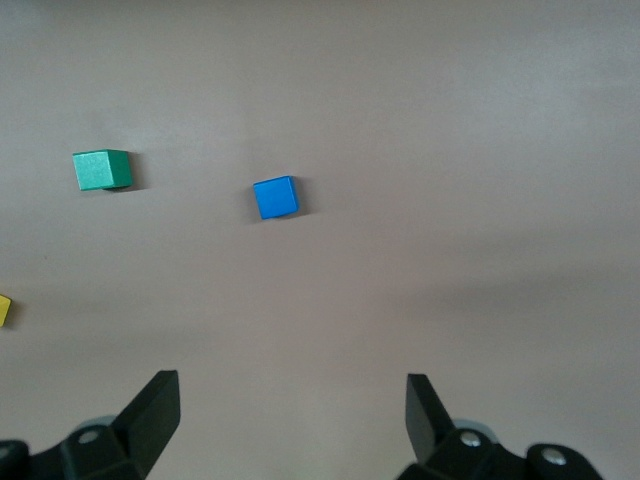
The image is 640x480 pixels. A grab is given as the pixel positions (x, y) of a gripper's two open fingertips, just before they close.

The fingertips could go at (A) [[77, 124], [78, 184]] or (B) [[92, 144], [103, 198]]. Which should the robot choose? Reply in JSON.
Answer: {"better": "B", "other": "slips"}

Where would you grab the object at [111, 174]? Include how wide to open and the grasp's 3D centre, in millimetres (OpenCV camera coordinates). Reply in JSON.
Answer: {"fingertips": [[101, 142], [107, 198]], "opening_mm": 78, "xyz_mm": [-306, -99, 539]}

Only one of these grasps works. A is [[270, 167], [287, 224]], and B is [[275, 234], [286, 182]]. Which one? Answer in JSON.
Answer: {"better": "A", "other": "finger_hits_object"}

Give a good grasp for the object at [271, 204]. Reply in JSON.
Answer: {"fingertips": [[254, 202], [304, 190]]}

